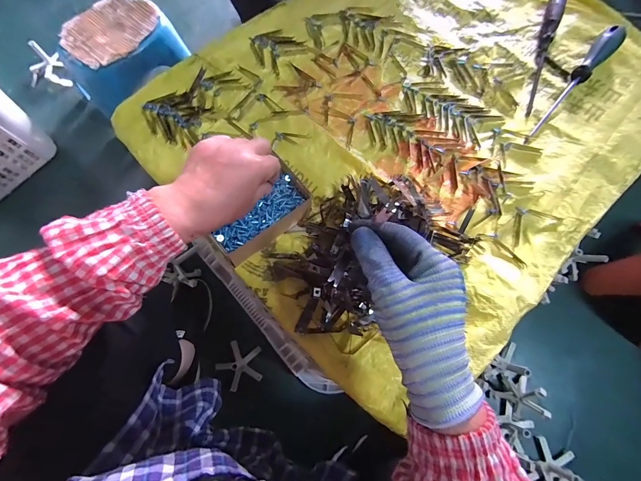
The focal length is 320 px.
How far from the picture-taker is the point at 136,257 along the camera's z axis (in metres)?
0.26

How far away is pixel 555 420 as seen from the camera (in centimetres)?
77.1

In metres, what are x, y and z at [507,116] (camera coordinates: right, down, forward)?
(0.280, -0.187, 0.491)

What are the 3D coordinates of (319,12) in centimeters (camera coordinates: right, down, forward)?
(-0.4, -38.1, 53.2)

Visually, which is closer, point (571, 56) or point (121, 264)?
point (121, 264)

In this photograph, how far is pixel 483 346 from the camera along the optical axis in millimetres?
372

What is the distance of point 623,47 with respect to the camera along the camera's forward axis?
0.53m

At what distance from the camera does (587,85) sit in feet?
1.69

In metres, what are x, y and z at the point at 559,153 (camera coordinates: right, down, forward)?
(0.340, -0.123, 0.469)

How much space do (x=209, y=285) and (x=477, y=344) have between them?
598mm

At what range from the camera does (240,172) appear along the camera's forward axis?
30.3 centimetres

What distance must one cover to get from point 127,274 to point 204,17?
115.0 cm

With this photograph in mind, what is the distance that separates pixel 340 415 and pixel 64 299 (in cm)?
62.4

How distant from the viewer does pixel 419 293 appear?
23.0 centimetres

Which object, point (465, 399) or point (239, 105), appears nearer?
point (465, 399)

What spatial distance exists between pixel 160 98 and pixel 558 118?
1.961 ft

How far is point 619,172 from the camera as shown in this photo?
0.47 metres

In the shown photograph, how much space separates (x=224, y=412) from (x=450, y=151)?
2.305 ft

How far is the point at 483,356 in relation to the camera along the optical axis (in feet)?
1.21

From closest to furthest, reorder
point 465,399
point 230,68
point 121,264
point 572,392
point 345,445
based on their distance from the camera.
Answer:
point 465,399 < point 121,264 < point 230,68 < point 345,445 < point 572,392

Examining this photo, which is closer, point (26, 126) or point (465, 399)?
point (465, 399)

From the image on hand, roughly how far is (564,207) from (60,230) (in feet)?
1.88

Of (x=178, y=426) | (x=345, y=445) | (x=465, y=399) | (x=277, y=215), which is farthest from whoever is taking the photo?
(x=345, y=445)
